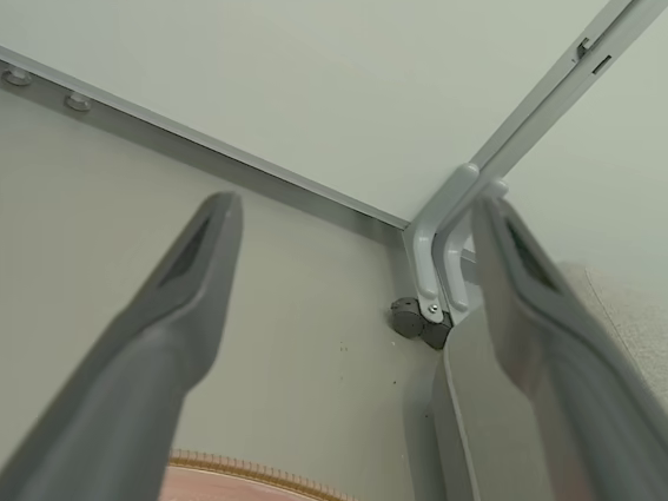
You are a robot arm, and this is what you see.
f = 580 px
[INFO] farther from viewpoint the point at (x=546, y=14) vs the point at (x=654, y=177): the point at (x=654, y=177)
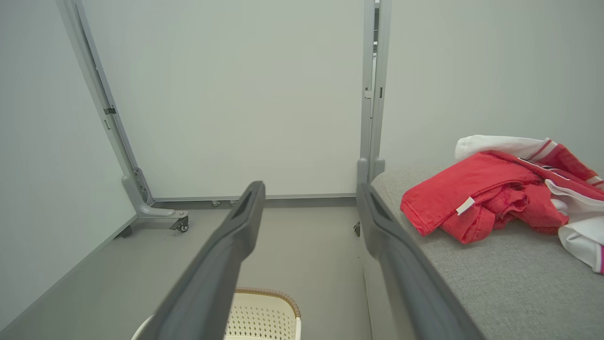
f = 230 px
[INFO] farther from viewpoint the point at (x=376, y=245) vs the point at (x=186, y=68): the point at (x=186, y=68)
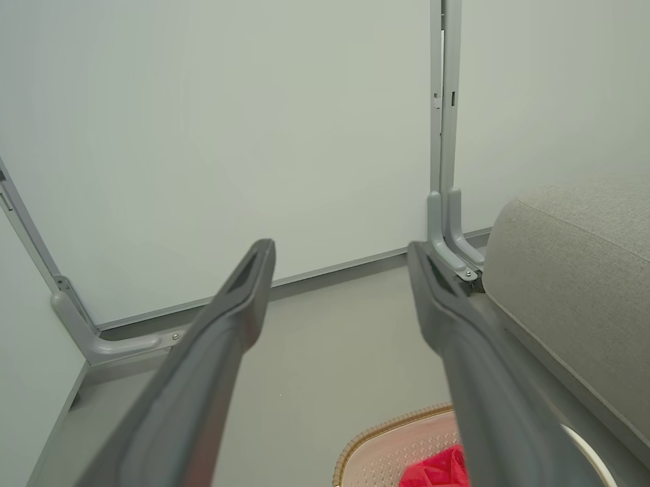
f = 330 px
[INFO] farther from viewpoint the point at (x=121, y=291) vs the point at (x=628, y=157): the point at (x=628, y=157)
